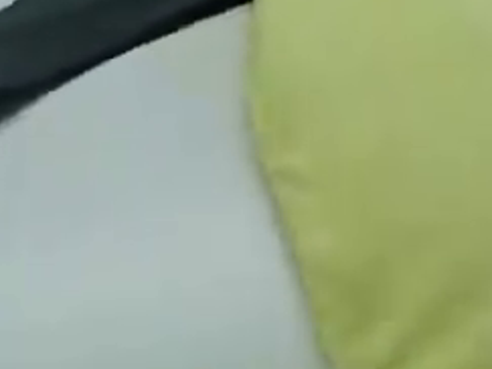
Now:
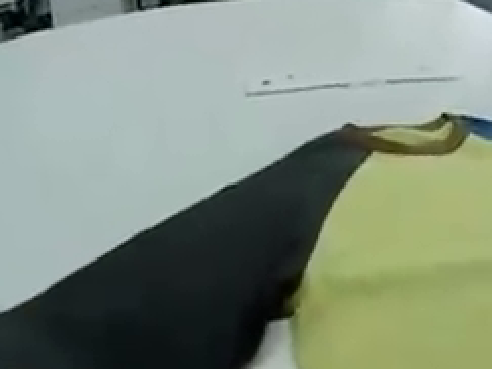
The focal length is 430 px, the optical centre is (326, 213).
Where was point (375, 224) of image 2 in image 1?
out of view
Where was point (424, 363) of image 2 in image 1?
[332, 37]
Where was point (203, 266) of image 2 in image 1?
out of view
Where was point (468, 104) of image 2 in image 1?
out of view
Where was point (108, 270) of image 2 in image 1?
out of view
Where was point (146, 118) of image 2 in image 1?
out of view
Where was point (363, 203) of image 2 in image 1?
out of view
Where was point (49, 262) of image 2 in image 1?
out of view
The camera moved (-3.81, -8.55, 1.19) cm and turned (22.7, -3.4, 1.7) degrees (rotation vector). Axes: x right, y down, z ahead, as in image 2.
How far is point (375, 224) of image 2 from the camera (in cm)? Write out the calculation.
Match in image 1: out of view, so can't triangulate
Estimated depth ≈ 30.7 cm
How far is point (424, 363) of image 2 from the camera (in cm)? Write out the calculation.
Match in image 1: (332, 37)
Lens distortion: too large to triangulate
Estimated depth ≈ 22.0 cm
